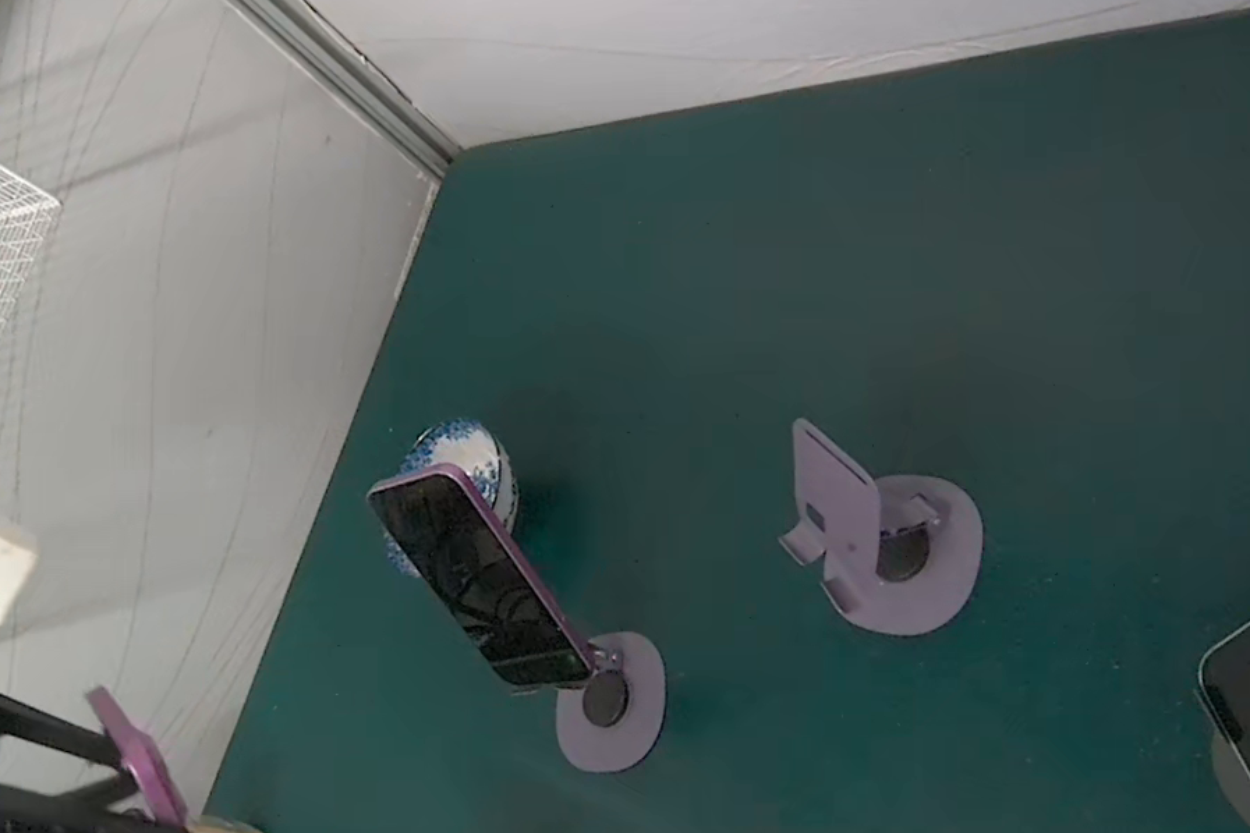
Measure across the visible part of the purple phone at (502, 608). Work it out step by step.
Actual size ~ 14.9 cm
Edges: (406, 475), (560, 688)
Size in the image = sqrt((560 - 406)**2 + (688 - 475)**2) = 263 px
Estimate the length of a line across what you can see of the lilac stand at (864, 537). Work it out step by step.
Actual size ~ 10.0 cm
Edges: (799, 509), (974, 585)
Size in the image = sqrt((974 - 799)**2 + (585 - 509)**2) = 191 px
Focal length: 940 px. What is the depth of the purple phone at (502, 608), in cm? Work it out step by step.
Distance = focal length * actual size / size in the image = 940 * 14.9 / 263 = 53.3 cm
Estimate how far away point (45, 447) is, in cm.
71.7
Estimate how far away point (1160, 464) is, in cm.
44.7
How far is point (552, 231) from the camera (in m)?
0.80
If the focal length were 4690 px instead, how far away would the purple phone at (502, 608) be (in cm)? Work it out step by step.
Distance = focal length * actual size / size in the image = 4690 * 14.9 / 263 = 265.7 cm
